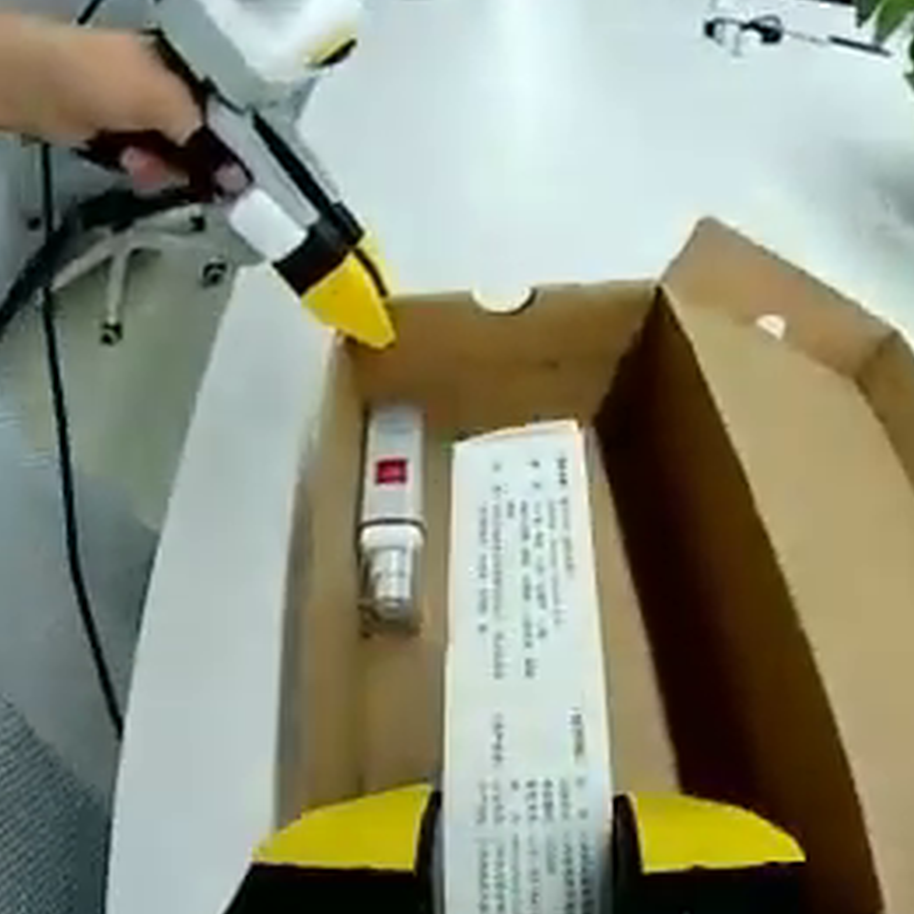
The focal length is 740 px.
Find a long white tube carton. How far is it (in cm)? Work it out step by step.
Location: (527, 730)
Edge pixels: (445, 737), (610, 732)
Span in pixels = √((610 - 445)² + (737 - 732)²) = 165 px
Physical span ≈ 2.6 cm
Depth = focal length · physical span / span in pixels = 740 · 2.6 / 165 = 11.7 cm
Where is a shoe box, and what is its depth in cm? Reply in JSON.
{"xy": [807, 590], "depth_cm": 23.1}
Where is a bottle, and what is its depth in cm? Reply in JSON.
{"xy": [390, 513], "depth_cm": 32.1}
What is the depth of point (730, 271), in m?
0.34
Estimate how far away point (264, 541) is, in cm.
34.6
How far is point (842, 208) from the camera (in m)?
0.60
